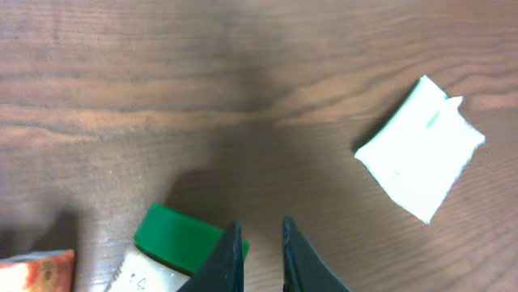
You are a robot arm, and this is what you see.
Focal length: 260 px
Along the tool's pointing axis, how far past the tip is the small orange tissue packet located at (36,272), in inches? 0.8 in
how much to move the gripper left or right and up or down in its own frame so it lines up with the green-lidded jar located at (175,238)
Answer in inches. 1.7 in left, 1.3 in down
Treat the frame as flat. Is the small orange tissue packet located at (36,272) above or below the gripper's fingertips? below
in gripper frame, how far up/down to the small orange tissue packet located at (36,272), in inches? 1.6 in down
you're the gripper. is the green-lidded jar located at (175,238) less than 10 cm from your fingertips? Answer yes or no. yes
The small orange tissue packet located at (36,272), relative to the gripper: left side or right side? left
